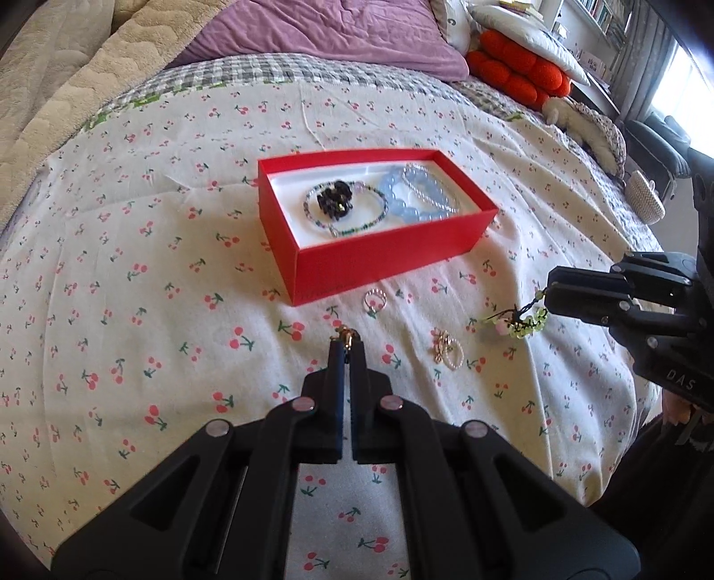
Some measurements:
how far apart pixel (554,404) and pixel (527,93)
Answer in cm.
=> 95.7
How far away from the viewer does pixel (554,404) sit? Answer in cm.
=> 16.4
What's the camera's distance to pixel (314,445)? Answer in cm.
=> 6.7
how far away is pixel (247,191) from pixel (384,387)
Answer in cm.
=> 20.8
